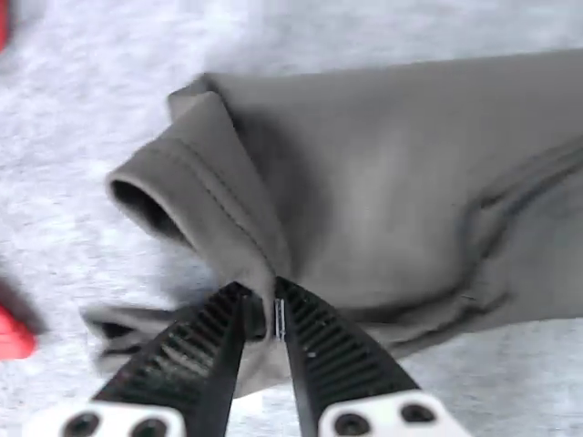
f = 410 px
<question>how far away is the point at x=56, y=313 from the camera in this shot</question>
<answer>around 21.4 cm</answer>
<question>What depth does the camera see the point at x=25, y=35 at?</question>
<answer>around 15.8 cm</answer>
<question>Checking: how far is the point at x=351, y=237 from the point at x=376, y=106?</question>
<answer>around 5.7 cm</answer>
